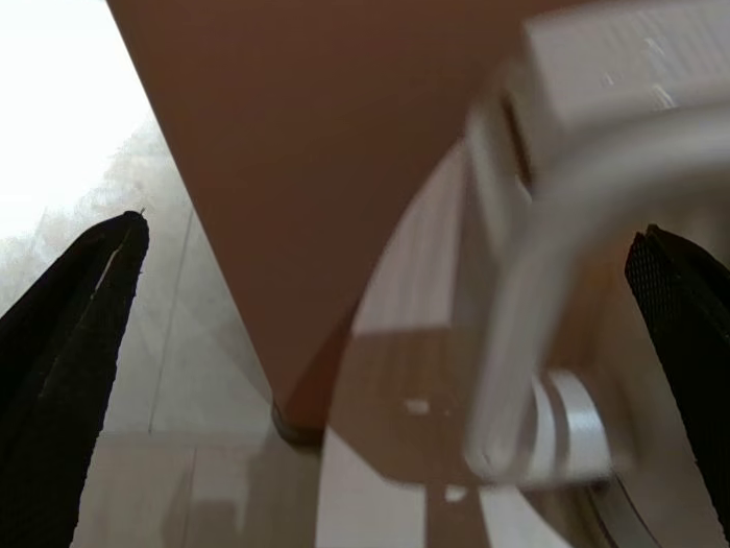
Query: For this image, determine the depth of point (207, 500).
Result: Close to 98.9 cm.
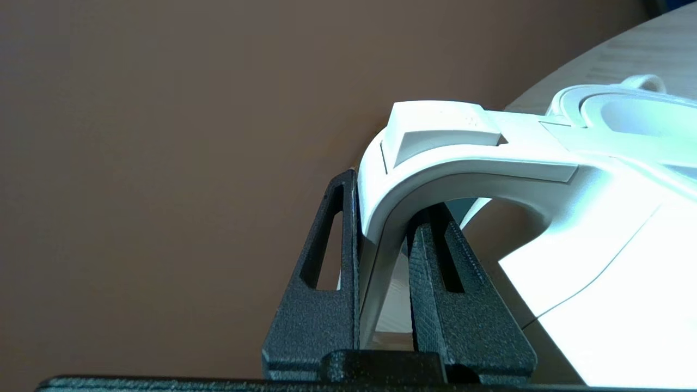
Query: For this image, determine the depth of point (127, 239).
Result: Close to 45.5 cm.
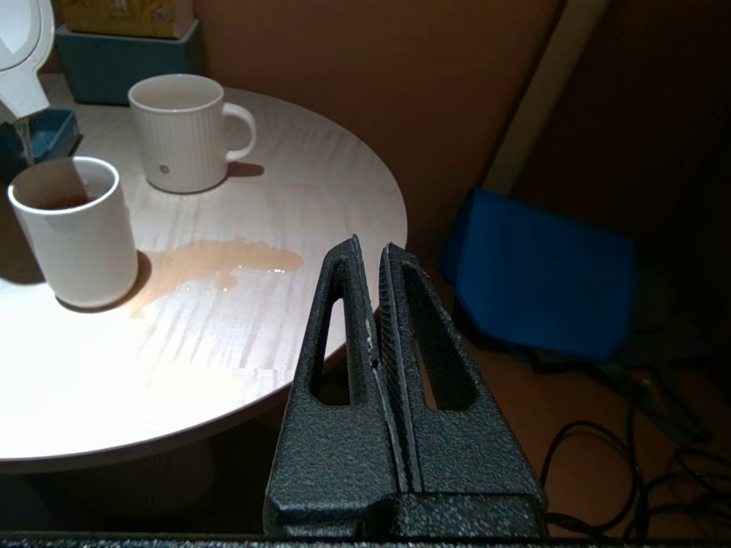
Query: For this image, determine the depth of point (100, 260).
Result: Close to 36.3 cm.
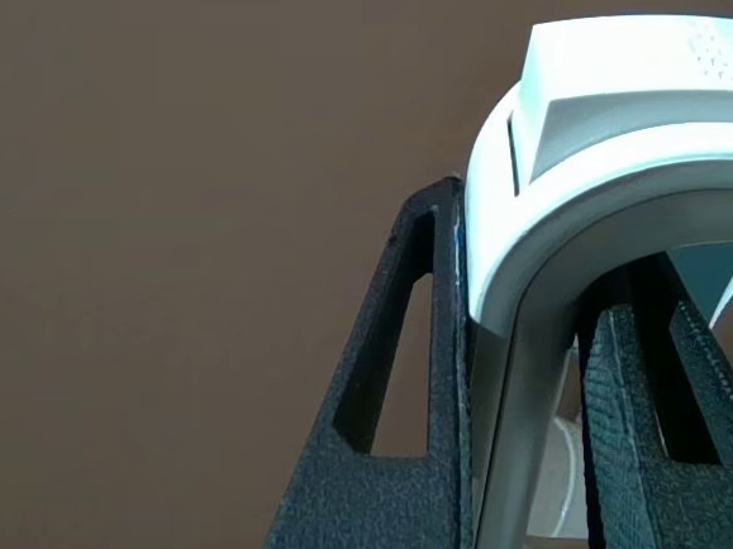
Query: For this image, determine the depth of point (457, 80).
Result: Close to 52.5 cm.
